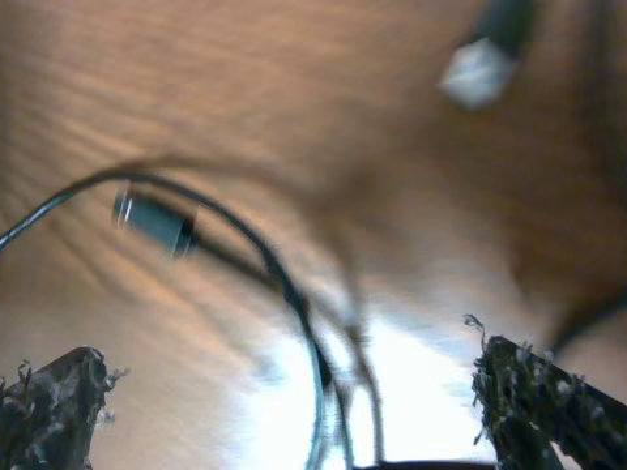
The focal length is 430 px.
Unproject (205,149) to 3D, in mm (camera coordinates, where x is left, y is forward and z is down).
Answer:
(43, 164, -34)

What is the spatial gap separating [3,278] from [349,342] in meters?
0.200

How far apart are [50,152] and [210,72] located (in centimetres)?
10.2

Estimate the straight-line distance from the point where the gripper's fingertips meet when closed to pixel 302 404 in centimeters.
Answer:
6.4

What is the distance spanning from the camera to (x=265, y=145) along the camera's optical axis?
0.154 m

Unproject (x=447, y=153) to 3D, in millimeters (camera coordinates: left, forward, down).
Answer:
(-40, 131, -24)

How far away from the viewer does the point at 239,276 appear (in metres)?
0.161

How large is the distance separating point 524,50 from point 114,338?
0.631 feet

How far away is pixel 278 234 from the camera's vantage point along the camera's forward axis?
153 millimetres

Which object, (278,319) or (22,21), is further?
(22,21)

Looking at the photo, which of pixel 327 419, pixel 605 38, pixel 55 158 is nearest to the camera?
pixel 605 38

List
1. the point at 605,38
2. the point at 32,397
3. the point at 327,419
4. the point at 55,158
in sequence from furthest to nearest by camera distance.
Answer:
the point at 55,158, the point at 327,419, the point at 605,38, the point at 32,397

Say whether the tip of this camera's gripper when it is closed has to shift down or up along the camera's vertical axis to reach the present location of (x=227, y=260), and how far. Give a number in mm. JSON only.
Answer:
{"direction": "up", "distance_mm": 25}

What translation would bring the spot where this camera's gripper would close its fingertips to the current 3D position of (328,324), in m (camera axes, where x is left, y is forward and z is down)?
(-0.013, 0.053, -0.004)

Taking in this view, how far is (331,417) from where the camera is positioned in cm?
14.9

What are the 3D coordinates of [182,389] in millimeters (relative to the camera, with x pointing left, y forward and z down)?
(55, 175, 65)

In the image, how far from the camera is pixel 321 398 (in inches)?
5.90

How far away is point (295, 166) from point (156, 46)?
84 mm

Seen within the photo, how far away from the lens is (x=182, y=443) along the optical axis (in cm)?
17.6

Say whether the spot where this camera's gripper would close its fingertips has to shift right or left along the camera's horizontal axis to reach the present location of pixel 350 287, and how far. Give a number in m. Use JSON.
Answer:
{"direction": "right", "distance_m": 0.020}

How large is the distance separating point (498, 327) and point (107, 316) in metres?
0.162

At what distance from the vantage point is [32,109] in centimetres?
20.5

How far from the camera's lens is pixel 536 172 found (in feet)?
0.400

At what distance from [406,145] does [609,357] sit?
0.079 metres

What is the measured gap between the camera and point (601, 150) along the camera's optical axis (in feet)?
0.381

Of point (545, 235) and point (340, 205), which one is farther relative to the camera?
point (340, 205)

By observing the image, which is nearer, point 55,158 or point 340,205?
point 340,205
